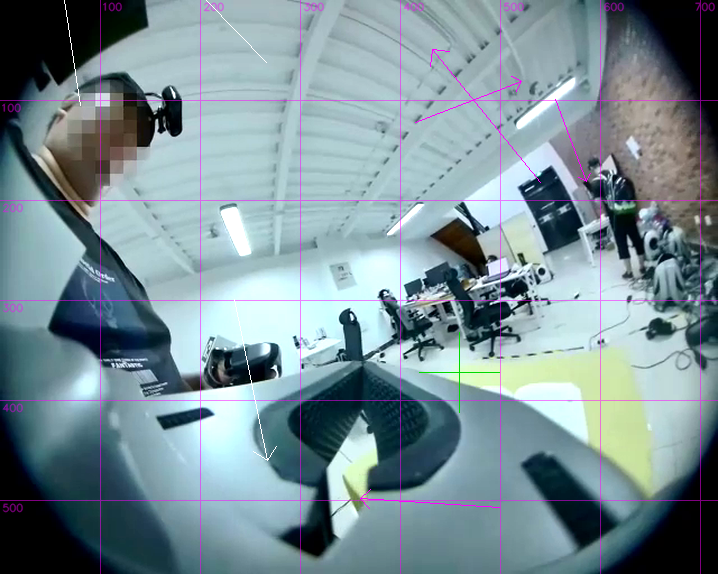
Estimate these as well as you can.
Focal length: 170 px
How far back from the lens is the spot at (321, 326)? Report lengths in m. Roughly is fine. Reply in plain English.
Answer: Maybe 3.4 m.
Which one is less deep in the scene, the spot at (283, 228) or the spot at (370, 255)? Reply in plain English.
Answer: The spot at (283, 228), by the look of it.
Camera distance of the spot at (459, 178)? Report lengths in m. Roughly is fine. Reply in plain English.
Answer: 3.1 m.
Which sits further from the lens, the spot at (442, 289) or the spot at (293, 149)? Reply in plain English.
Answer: The more distant is the spot at (442, 289).
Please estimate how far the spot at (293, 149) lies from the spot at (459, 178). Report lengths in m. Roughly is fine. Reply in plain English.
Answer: Around 3.4 m, point to point.
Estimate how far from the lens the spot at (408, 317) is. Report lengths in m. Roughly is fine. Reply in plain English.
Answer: Maybe 2.6 m.
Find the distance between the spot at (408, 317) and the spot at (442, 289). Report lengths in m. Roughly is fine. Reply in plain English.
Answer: Around 1.0 m.
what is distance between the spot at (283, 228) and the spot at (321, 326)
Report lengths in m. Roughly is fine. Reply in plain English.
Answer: About 2.1 m.
